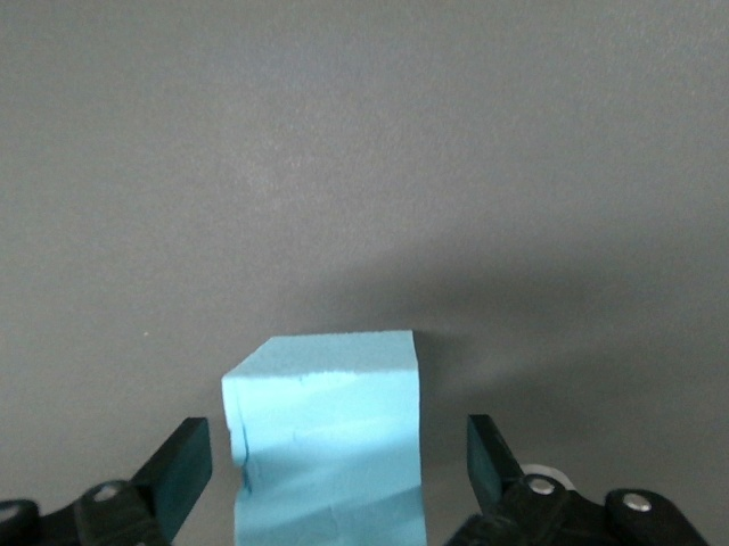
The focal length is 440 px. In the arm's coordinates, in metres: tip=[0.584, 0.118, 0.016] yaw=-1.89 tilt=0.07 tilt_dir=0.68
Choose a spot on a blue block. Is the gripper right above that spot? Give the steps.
Blue block: pixel (328, 439)
Spot straight below the gripper: (340, 444)
Gap right in the image: about 0.002 m
Gap up in the image: about 0.019 m
Image right, in the arm's axes = (cos(yaw), sin(yaw)) = (cos(-1.89), sin(-1.89)) = (-0.314, -0.949)
Image up, in the arm's axes = (-sin(yaw), cos(yaw)) = (0.949, -0.314)
Move = gap right * image right + gap up * image up = 0.002 * (-0.314, -0.949) + 0.019 * (0.949, -0.314) = (0.017, -0.008) m
New position = tip + move = (0.584, 0.118) + (0.017, -0.008) = (0.601, 0.110) m
Length of the move = sqrt(0.017^2 + (-0.008)^2) = 0.019 m
Lined up (within 0.02 m)? 0.019 < 0.02, so yes
